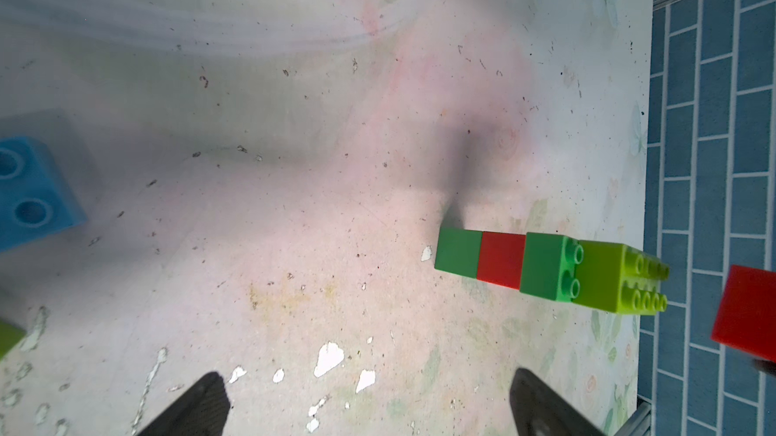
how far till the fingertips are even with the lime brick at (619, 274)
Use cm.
5.2 centimetres
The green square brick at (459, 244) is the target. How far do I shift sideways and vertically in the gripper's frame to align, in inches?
Right by 2.7 inches, down by 1.3 inches
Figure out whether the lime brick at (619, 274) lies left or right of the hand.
Right
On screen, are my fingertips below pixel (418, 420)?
No
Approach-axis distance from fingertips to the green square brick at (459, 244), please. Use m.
0.118 metres
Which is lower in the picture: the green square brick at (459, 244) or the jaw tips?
The jaw tips
